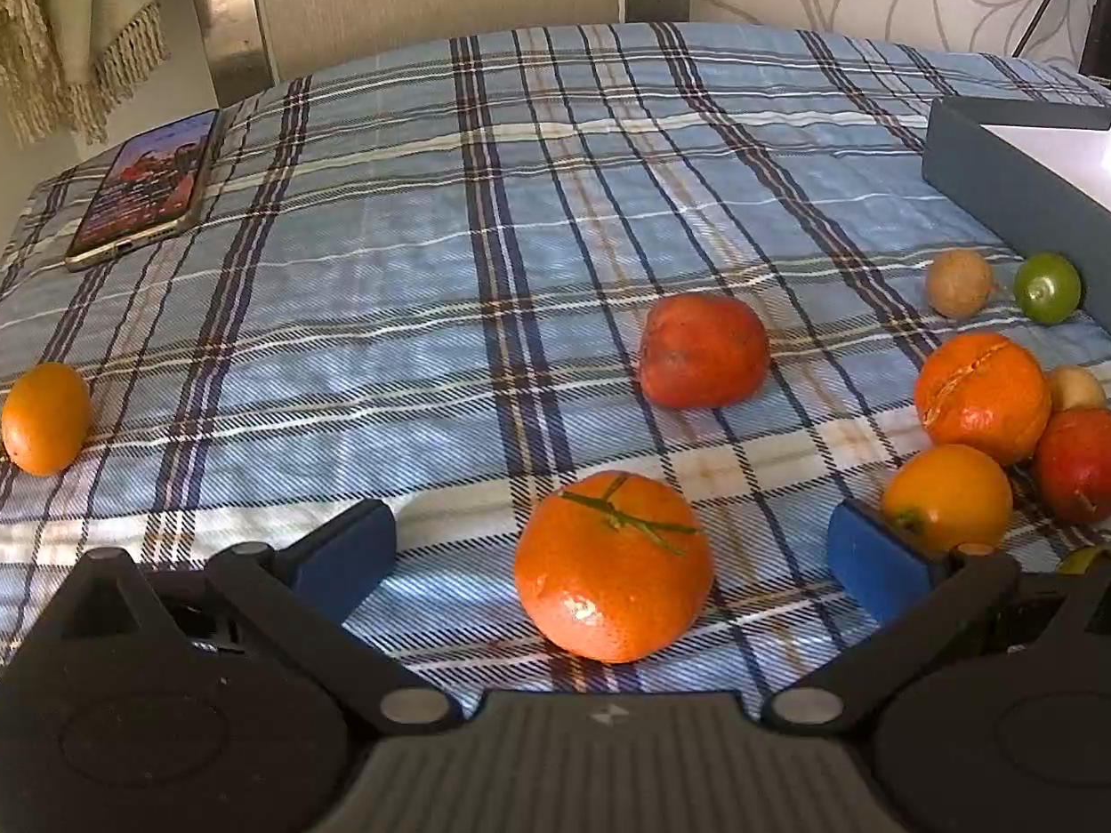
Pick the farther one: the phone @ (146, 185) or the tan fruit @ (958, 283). the phone
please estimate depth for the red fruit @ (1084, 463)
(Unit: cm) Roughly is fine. 13 cm
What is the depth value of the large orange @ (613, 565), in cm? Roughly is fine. 12 cm
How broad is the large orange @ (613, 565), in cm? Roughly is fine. 4 cm
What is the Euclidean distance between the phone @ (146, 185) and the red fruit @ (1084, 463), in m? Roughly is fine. 0.42 m
